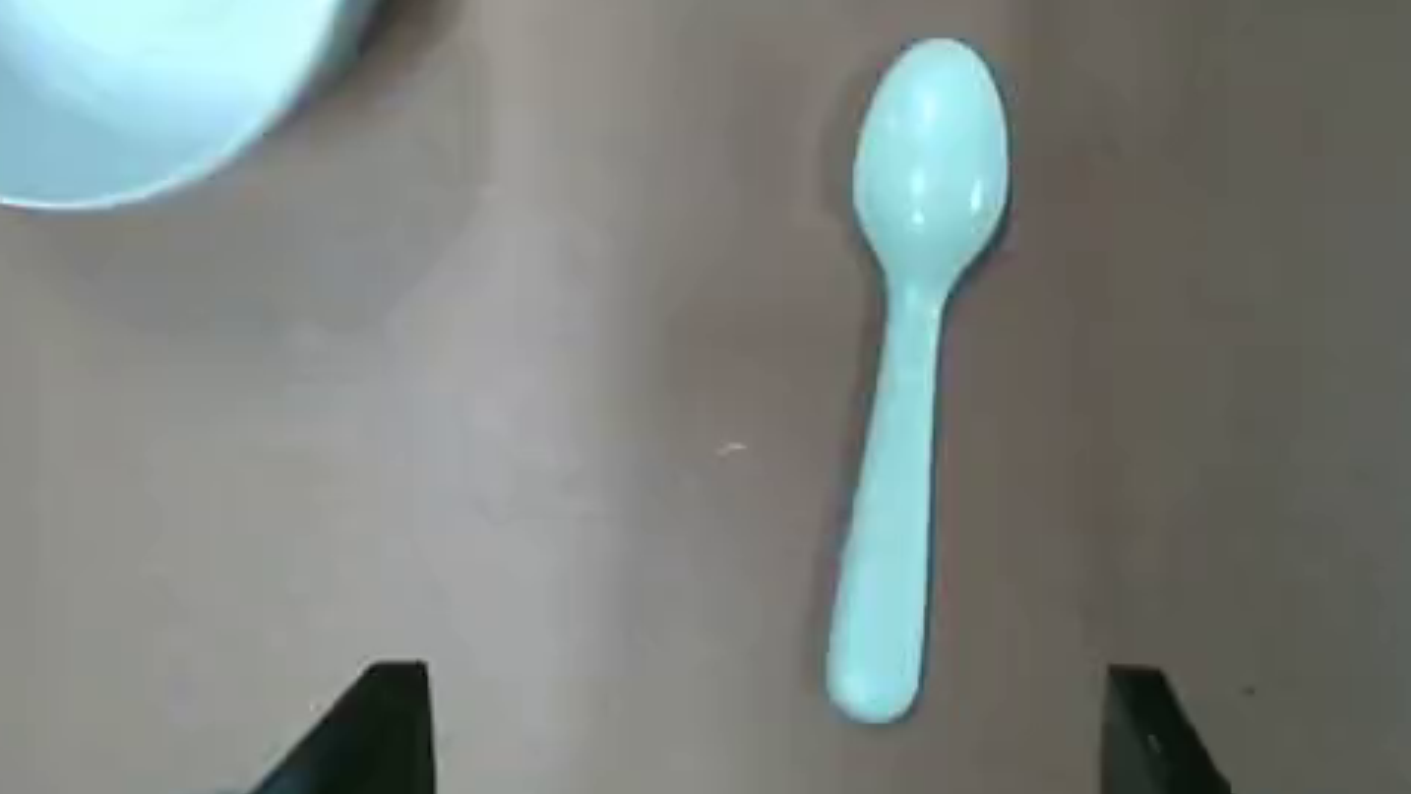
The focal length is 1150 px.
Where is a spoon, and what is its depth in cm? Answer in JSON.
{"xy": [931, 152], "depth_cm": 26.5}
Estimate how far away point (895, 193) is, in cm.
26.6
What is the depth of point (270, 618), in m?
0.29
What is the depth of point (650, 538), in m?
0.29
